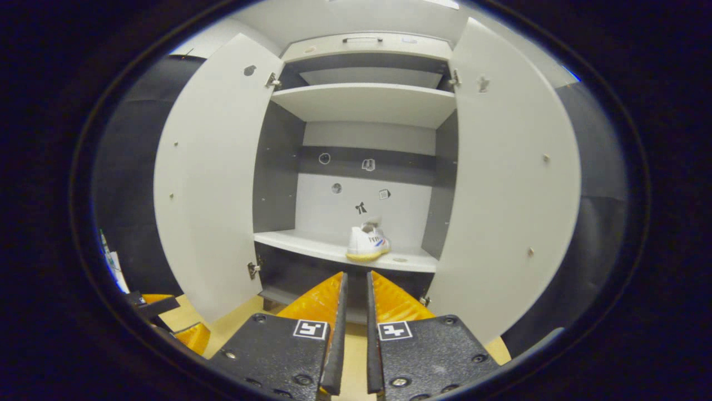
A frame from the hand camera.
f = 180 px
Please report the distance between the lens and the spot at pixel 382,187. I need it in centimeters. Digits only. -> 59.8
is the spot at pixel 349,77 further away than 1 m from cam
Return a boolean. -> false
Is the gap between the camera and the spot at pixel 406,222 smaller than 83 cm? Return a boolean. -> true
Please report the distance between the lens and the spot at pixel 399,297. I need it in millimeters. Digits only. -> 98
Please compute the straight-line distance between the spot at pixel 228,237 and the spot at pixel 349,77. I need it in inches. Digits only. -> 26.4
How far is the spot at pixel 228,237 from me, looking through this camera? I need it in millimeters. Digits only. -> 316
